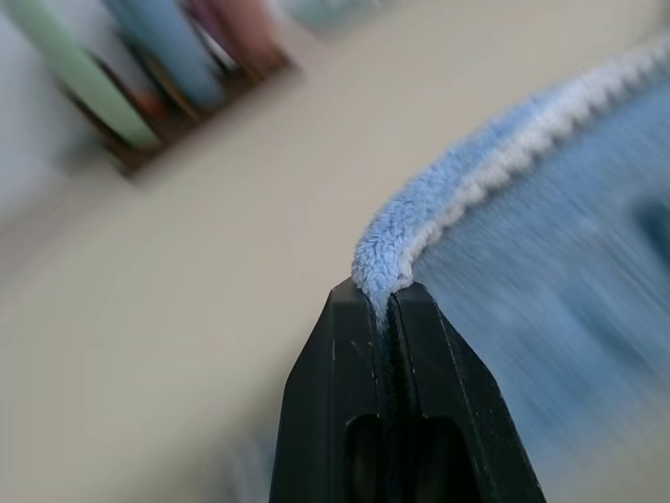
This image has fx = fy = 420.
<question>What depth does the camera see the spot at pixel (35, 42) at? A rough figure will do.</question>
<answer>32 cm</answer>
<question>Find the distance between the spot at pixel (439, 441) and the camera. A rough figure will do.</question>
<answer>6 cm</answer>
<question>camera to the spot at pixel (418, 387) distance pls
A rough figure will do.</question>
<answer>6 cm</answer>
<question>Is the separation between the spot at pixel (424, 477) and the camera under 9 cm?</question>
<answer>yes</answer>
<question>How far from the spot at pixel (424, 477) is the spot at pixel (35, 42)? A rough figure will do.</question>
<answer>41 cm</answer>
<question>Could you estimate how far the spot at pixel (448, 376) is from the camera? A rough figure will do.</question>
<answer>6 cm</answer>
